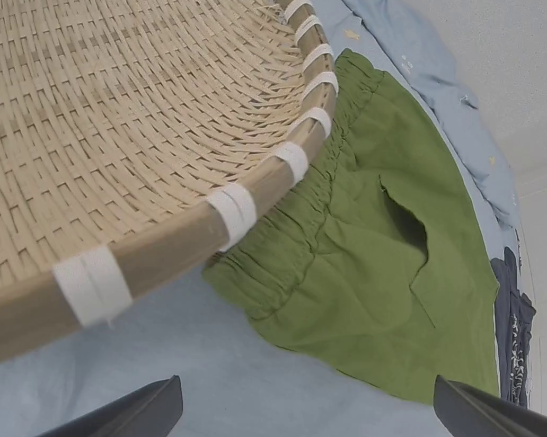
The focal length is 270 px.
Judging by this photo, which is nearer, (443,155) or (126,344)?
(126,344)

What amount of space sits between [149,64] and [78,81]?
0.136ft

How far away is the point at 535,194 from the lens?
92.0 cm

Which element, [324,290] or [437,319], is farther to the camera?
[437,319]

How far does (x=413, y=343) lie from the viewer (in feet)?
0.56

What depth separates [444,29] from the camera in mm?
1107

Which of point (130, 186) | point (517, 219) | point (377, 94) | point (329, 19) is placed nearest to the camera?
point (130, 186)

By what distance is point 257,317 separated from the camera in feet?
0.38

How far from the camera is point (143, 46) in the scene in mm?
149

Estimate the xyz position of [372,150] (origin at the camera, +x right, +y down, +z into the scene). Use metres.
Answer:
(0.070, -0.051, 0.189)

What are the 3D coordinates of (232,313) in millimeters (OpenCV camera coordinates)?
(-21, 47, 133)

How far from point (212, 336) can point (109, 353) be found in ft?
0.15

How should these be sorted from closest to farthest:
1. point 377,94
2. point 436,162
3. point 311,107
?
point 311,107 → point 377,94 → point 436,162

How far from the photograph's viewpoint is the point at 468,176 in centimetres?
58.9

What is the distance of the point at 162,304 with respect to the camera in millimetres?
116

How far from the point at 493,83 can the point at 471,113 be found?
1.03m

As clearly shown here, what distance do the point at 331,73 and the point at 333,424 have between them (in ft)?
0.63

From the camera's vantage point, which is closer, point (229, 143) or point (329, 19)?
point (229, 143)

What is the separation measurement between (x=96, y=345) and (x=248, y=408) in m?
0.08

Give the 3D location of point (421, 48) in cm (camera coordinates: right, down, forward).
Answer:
(29.8, -36.7, 48.3)

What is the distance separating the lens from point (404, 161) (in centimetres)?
21.5

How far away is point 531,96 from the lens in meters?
1.10

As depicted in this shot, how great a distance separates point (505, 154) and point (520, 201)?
47.6 centimetres
